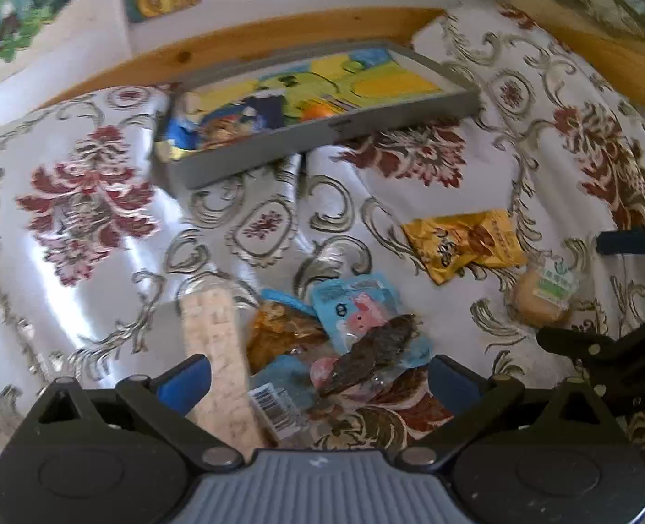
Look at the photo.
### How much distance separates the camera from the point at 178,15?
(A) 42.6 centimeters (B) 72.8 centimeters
A

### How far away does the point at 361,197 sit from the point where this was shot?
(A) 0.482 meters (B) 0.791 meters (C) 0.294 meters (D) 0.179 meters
C

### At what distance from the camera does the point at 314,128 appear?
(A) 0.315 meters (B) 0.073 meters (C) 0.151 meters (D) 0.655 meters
A

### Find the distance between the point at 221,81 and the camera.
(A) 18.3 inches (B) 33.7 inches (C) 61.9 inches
A

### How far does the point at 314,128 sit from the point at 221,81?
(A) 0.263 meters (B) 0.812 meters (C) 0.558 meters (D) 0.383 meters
A

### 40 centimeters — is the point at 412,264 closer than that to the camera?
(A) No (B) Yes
B

